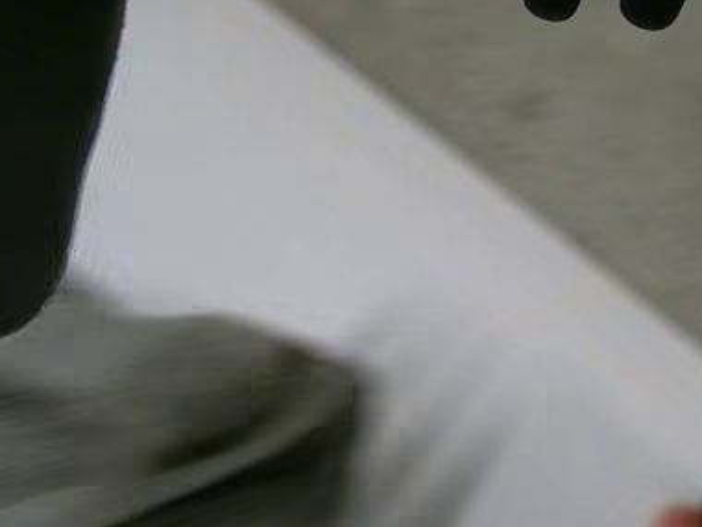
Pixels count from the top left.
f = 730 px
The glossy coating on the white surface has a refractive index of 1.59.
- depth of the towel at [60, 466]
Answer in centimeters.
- 24.5 cm
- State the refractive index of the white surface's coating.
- 1.59
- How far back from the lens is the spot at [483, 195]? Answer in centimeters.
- 59.2 cm
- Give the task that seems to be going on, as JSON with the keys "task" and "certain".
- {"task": "handling or folding a cloth on a white surface", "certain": false}
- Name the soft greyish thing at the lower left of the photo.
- A piece of cloth
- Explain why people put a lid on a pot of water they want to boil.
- The lid keeps heat in, so the water boils sooner.
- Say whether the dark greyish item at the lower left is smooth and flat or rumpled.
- It is rumpled, with raised folds.
